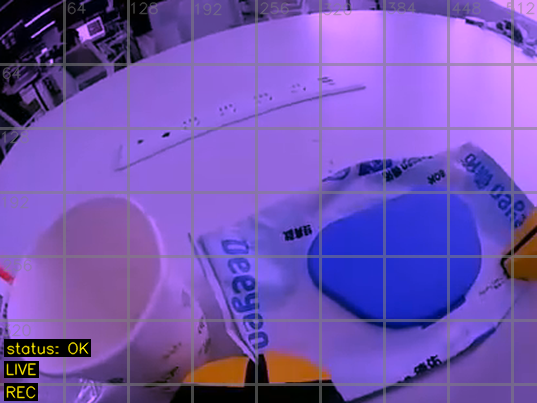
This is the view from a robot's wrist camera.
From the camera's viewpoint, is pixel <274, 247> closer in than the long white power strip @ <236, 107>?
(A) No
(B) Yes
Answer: (B)
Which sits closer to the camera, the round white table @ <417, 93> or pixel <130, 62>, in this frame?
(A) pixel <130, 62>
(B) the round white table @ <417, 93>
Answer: (B)
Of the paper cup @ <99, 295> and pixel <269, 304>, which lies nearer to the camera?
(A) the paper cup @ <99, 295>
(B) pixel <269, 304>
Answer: (A)
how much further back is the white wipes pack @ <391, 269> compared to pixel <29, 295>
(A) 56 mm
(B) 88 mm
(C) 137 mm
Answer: (A)
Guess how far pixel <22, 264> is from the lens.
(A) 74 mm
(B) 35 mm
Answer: (A)
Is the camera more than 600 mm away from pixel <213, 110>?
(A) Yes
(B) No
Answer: (B)
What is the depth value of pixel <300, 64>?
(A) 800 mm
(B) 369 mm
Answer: (B)
